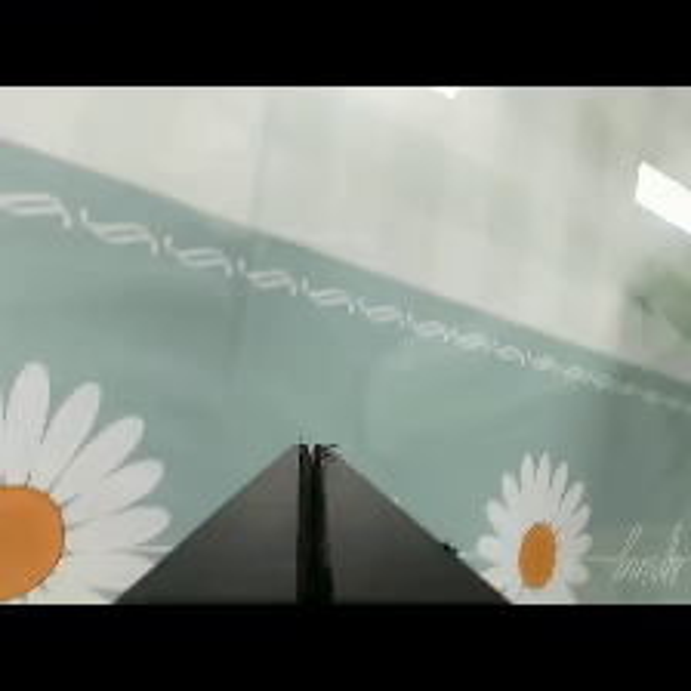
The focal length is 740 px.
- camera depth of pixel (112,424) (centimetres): 27
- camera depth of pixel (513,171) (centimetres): 43
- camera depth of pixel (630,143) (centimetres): 51
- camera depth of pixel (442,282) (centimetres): 39
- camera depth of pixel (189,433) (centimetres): 29
